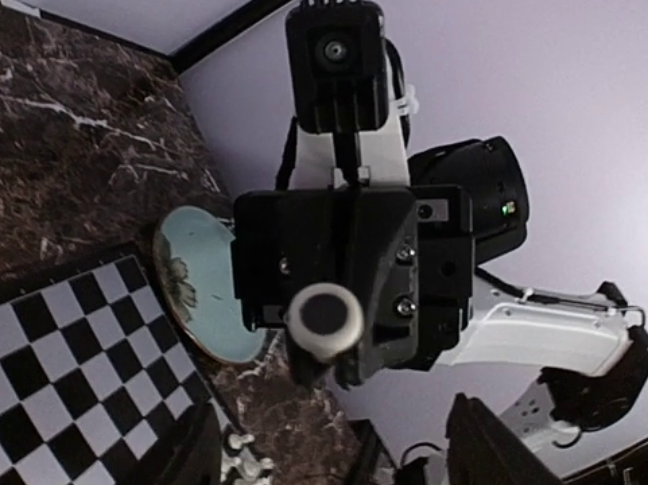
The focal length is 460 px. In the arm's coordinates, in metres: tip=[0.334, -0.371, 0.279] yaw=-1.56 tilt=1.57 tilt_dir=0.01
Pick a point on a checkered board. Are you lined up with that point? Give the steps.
Checkered board: pixel (49, 388)
Spot straight below the gripper: left of the picture
Gap right in the picture ~ 0.022 m
Gap up in the picture ~ 0.115 m
Picture right, in the arm's axes = (cos(yaw), sin(yaw)) = (cos(-1.56), sin(-1.56)) = (0.011, -1.000)
Picture up, in the arm's axes = (-sin(yaw), cos(yaw)) = (1.000, 0.011)
Move = gap right * picture right + gap up * picture up = 0.022 * (0.011, -1.000) + 0.115 * (1.000, 0.011) = (0.115, -0.021) m
Target = tip + move = (0.334, -0.371) + (0.115, -0.021) = (0.449, -0.392) m
Distance to move = sqrt(0.115**2 + (-0.021)**2) = 0.117 m
Lined up (within 0.02 m)? 0.117 >= 0.02, so no
